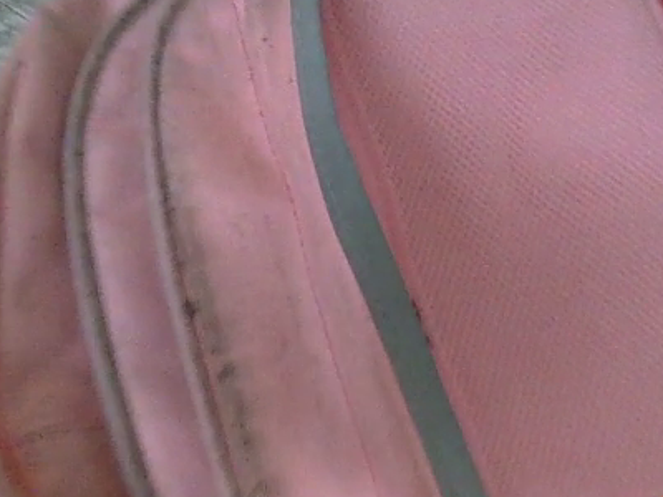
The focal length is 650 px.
Question: The spot at pixel (x=610, y=322) closer than 30 cm to the lens? Write 1 for yes and 0 for no.
Answer: 1

Question: Tell me how far it is between the spot at pixel (x=227, y=118) and the spot at pixel (x=267, y=47). Reply in plain English.
Answer: About 2.3 cm, straight-line.

Question: Tell me the distance from the viewpoint to the spot at pixel (x=227, y=118). Reply in plain English.
Answer: Its depth is about 17.0 cm.

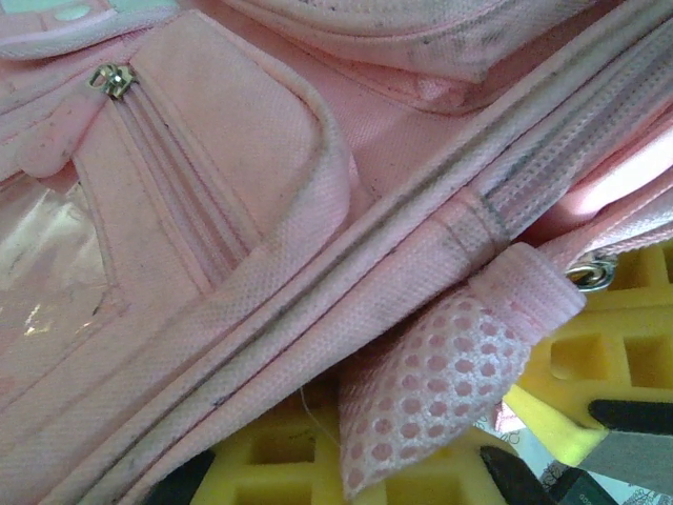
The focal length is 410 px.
Question: The spot at pixel (x=632, y=118) closer than 3.2 cm to the lens? Write 1 for yes and 0 for no.
Answer: 0

Question: Tell me how far it is between the spot at pixel (x=176, y=364) and the spot at pixel (x=609, y=453). Reply in plain English.
Answer: About 9.4 cm, straight-line.

Question: Tell me the distance from the viewpoint to the spot at pixel (x=470, y=174). Reply in plain English.
Answer: Its depth is about 7.4 cm.

